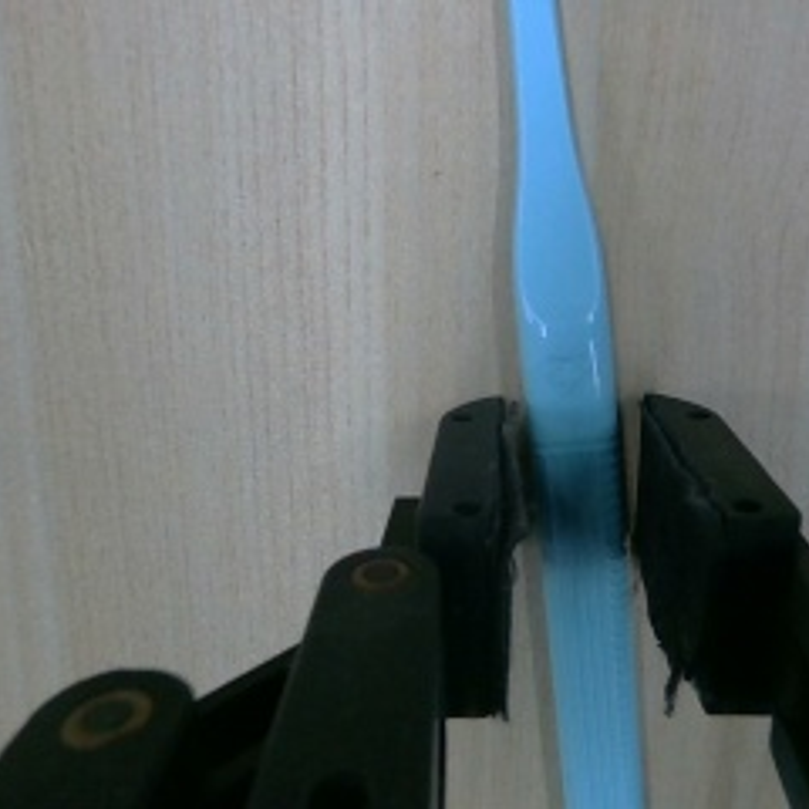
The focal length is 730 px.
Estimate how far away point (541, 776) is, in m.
0.123
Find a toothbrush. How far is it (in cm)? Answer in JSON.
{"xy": [567, 338], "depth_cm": 10.4}
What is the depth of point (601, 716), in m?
0.104
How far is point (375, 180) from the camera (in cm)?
10.2
